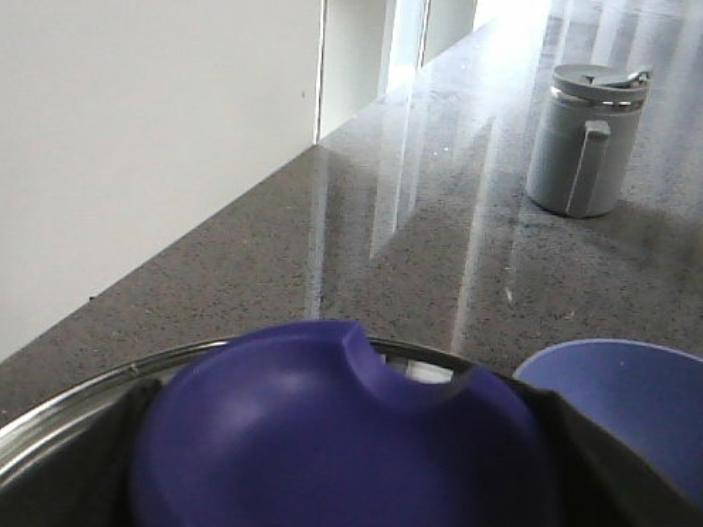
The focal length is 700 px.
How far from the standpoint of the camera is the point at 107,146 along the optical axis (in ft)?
1.462

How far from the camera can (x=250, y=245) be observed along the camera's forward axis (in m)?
0.554

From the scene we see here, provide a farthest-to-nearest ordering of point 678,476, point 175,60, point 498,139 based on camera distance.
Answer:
point 498,139, point 175,60, point 678,476

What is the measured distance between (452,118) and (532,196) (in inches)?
8.77

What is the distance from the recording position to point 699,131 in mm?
889

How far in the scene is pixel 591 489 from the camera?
0.079m

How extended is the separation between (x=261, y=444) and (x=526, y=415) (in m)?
0.035

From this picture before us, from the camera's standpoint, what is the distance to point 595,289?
546mm

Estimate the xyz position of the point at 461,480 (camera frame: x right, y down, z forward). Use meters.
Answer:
(0.014, 0.028, 0.090)

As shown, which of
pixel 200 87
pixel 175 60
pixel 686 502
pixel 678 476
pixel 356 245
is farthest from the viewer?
pixel 356 245

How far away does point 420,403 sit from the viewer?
0.097m

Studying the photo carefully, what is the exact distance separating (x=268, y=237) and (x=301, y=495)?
1.594 ft

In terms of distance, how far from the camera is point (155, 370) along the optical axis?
0.198 m

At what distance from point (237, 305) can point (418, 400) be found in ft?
1.299

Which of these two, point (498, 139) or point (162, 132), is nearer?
point (162, 132)

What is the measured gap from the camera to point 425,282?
0.535 m

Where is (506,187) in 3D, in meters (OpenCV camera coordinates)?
(0.155, -0.076, 0.695)

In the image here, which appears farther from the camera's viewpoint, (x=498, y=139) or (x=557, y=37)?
(x=557, y=37)

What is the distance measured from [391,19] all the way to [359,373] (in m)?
1.552

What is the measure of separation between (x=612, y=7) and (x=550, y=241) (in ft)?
3.995

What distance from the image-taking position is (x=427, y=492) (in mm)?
90

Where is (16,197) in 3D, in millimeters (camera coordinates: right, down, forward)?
(-186, -37, 388)

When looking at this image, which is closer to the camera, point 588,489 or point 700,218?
point 588,489
